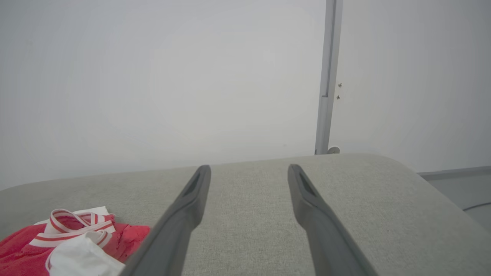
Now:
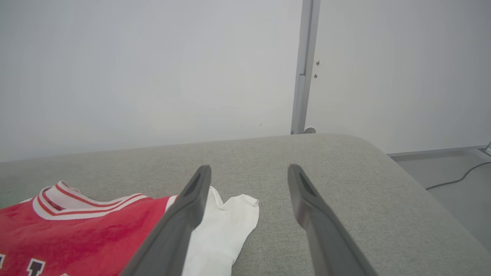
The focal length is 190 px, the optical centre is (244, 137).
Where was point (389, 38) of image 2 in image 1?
[411, 57]
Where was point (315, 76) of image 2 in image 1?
[337, 97]
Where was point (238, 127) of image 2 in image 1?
[262, 147]
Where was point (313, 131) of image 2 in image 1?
[337, 150]
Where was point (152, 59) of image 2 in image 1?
[185, 87]
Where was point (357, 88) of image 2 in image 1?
[381, 107]
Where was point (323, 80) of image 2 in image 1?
[346, 102]
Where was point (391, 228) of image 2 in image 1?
[430, 252]
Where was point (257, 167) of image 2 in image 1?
[287, 188]
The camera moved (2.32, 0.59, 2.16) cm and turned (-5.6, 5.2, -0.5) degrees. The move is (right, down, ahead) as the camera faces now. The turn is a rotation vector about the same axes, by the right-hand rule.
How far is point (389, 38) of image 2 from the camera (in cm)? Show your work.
Match in image 1: (411, 57)
Lens distortion: too large to triangulate
Estimated depth ≈ 58.1 cm
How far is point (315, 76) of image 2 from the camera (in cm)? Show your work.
Match in image 1: (337, 97)
Lens distortion: small
Without the rotation = (337, 97) rotated by (5.6, -5.2, 0.5) degrees = (319, 80)
Disparity in x = 319 - 315 = 4 px, too small to triangulate
Estimated depth ≈ 61.3 cm
